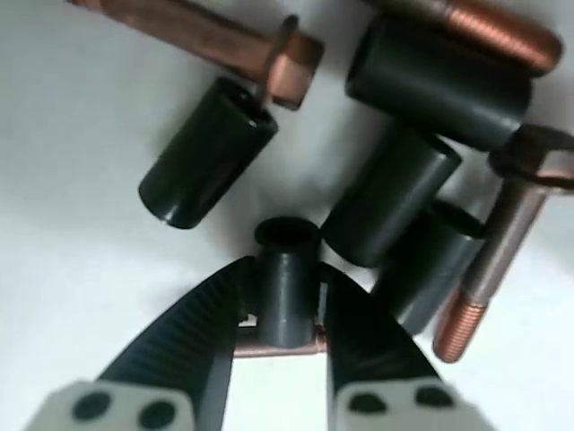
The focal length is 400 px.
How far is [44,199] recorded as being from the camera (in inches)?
4.47

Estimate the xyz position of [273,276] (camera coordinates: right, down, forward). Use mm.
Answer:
(-6, 17, 114)

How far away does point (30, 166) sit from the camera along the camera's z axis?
10.9cm

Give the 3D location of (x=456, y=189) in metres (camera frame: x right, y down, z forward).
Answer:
(0.046, -0.008, 0.115)

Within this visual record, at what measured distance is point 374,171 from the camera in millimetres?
102

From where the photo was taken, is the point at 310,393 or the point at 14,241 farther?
the point at 310,393

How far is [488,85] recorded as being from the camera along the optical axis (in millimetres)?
87

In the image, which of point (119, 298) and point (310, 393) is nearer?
point (119, 298)

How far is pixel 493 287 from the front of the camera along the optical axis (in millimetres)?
117

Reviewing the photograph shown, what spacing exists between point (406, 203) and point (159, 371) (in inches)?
2.68

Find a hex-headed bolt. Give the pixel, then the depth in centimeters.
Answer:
[207,40], 8.7 centimeters

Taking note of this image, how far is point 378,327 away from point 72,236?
0.090m

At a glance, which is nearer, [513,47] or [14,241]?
[513,47]

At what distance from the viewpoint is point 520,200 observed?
10.3 centimetres

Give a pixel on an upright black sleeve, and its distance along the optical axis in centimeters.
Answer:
[287, 296], 11.6 centimeters

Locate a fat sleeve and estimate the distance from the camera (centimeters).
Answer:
(436, 80), 8.6 centimeters

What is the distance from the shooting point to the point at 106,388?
0.077 metres

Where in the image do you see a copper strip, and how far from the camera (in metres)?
[260,351], 0.126 metres

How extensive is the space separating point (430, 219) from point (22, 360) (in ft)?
0.497

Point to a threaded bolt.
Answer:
(497, 241)

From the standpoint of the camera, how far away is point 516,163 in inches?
3.96

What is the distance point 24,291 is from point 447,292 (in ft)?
0.433

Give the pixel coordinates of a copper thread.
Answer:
[502, 30]
